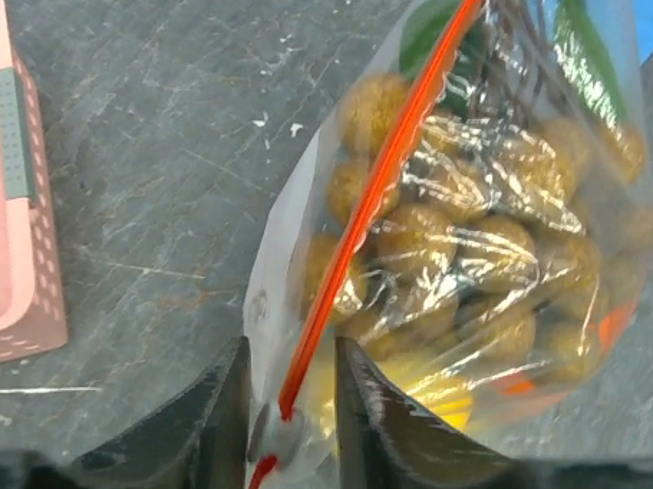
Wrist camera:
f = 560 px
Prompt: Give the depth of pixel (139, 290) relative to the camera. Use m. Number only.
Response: 0.338

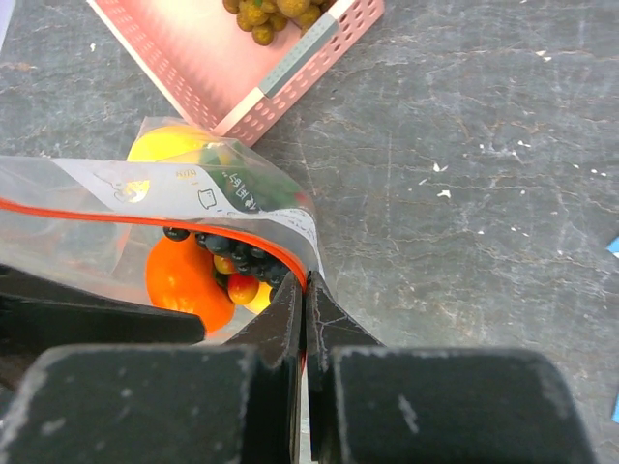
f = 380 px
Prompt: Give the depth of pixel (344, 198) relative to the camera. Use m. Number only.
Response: 0.367

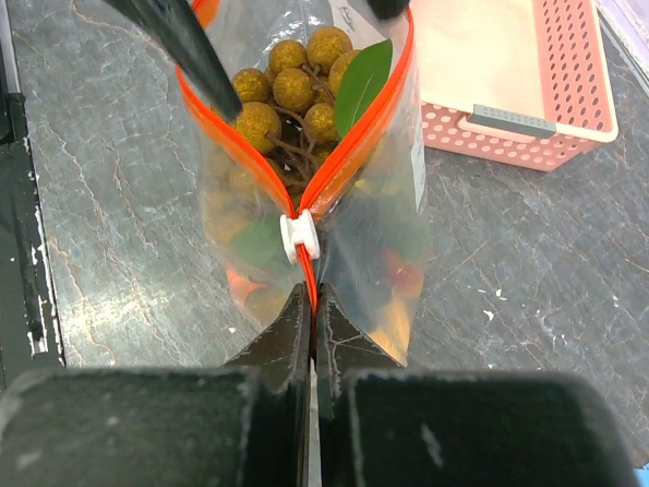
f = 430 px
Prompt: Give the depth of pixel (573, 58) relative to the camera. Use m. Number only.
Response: 0.465

